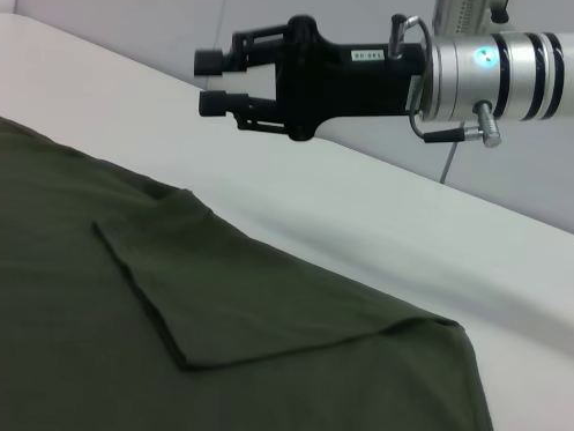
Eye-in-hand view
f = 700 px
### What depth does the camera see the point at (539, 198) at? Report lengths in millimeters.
It's about 832 millimeters away.

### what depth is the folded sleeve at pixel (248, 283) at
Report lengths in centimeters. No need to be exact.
Depth: 49 centimeters.

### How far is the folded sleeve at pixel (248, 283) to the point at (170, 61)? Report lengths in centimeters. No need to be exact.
They're about 63 centimeters apart.

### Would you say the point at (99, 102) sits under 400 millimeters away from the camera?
No

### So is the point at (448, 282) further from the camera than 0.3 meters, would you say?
Yes

